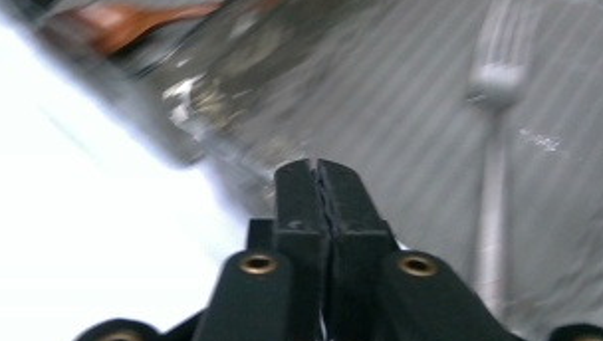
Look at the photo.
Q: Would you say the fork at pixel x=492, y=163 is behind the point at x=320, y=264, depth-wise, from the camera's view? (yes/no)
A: Yes.
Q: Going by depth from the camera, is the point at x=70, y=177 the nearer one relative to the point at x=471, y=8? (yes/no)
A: Yes.
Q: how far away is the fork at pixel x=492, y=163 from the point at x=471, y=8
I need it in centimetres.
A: The estimated distance from the fork at pixel x=492, y=163 to the point at x=471, y=8 is 10.5 cm.
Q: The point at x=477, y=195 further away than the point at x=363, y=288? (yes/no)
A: Yes.
